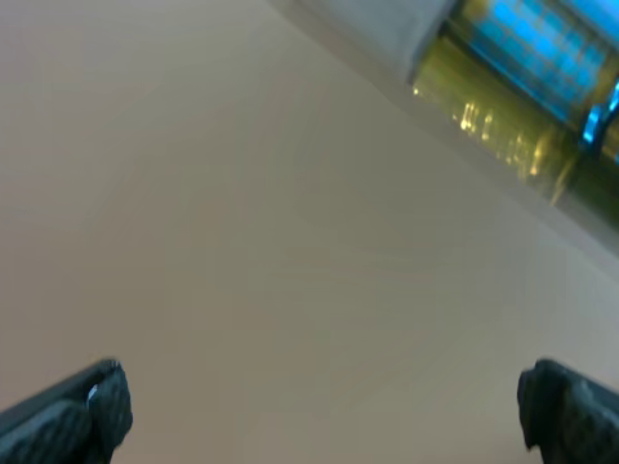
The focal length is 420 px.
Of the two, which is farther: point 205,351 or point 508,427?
point 508,427

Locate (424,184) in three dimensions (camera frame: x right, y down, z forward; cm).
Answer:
(17.0, -6.9, 60.6)

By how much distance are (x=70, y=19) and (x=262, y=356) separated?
1.690ft

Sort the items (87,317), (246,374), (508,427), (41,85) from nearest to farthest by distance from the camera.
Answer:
(41,85) → (87,317) → (246,374) → (508,427)

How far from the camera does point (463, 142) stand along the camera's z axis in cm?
59.7

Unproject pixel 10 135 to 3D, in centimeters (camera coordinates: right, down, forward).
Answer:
(-37.5, -12.1, 54.3)

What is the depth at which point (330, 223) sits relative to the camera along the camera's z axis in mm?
609

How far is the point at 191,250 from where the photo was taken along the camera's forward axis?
600 mm

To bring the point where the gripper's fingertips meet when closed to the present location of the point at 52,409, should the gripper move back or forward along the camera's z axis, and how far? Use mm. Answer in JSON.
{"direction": "back", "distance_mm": 22}

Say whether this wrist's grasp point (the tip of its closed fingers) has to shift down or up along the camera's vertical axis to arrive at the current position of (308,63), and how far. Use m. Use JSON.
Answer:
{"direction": "up", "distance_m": 0.257}

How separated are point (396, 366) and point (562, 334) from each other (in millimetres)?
296

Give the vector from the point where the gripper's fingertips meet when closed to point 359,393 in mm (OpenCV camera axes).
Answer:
(78, 231, 586)

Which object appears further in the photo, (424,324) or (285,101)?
(424,324)

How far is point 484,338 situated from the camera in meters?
0.677

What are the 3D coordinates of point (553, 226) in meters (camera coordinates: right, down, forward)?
(0.387, -0.009, 0.639)

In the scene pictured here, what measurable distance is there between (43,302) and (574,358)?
0.850m

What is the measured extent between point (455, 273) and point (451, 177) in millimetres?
152

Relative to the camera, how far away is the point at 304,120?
1.875 ft

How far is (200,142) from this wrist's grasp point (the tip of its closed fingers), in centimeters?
51.8

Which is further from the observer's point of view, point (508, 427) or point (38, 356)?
point (508, 427)

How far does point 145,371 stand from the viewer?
637 millimetres

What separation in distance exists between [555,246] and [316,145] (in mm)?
415

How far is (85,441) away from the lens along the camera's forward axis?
0.276 ft

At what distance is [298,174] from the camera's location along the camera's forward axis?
588mm

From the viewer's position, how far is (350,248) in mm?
620

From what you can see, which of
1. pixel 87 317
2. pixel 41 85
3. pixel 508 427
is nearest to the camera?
pixel 41 85

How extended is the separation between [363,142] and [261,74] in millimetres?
164
